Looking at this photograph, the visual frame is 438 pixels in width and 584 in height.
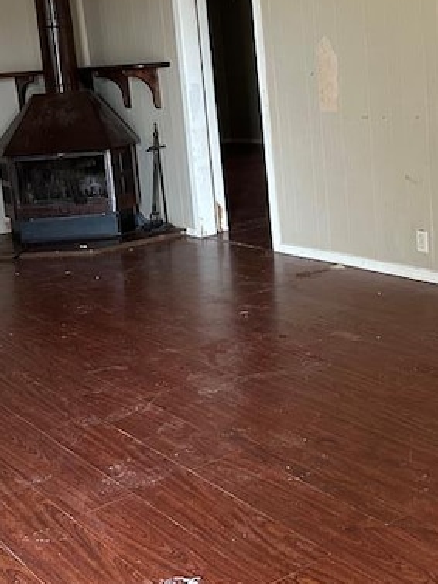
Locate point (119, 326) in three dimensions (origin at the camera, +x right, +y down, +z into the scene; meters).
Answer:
(-0.46, 0.15, 4.28)

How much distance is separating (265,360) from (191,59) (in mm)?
2991

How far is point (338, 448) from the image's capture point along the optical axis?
281 cm

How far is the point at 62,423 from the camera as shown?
10.6 ft

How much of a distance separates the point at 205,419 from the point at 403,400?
677mm

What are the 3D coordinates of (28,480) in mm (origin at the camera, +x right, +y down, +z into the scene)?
(-566, 558, 2817)

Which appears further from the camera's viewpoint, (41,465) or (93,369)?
(93,369)

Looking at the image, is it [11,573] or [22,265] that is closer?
[11,573]

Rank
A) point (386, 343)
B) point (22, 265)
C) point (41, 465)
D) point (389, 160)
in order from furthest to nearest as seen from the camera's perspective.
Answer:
point (22, 265) > point (389, 160) > point (386, 343) > point (41, 465)

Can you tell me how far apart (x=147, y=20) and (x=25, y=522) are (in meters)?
4.41

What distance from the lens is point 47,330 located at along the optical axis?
433cm

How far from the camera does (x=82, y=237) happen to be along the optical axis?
6.22 metres

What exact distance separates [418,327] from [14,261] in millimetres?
3005

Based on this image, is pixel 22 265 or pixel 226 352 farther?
pixel 22 265

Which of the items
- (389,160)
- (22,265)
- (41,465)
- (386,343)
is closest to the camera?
(41,465)

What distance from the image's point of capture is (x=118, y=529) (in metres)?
2.48

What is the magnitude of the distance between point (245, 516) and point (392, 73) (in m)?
2.67

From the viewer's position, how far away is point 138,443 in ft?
9.79

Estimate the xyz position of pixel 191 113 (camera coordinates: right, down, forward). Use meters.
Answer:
(-0.19, -1.20, 6.07)

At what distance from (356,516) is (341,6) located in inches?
118

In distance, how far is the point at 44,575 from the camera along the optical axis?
2.30 metres

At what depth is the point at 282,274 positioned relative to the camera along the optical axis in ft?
16.2

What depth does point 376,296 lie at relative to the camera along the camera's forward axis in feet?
14.3
